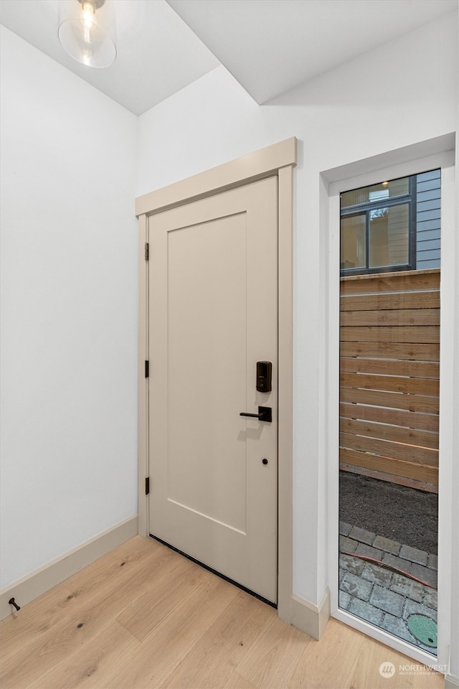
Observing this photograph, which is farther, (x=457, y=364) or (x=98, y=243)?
(x=98, y=243)

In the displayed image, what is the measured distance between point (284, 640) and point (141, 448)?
1271 mm

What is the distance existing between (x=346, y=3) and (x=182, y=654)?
8.51 ft

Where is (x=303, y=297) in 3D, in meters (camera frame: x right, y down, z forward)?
(0.34, -0.21, 1.53)

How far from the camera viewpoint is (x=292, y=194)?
1.54 metres

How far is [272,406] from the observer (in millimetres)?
1641

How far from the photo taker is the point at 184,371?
6.56 feet

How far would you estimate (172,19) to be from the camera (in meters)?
1.52

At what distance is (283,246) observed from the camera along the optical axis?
61.4 inches

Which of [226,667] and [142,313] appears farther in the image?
[142,313]

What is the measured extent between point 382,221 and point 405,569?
4.99 ft

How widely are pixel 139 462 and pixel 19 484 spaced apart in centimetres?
73

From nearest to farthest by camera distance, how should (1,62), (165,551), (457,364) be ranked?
(457,364)
(1,62)
(165,551)

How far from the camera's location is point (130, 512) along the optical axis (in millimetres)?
2221

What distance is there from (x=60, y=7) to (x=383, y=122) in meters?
1.27

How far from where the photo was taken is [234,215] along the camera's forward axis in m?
1.75

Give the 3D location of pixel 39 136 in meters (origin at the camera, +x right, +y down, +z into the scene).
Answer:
(-0.98, -1.07, 1.74)

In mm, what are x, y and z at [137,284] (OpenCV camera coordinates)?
(-615, -399, 2238)

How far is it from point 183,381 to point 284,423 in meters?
0.70

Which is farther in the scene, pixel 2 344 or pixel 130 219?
pixel 130 219

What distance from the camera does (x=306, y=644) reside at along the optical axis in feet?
4.77

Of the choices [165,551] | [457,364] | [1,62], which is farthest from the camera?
[165,551]

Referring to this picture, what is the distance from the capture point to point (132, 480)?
2.23 meters
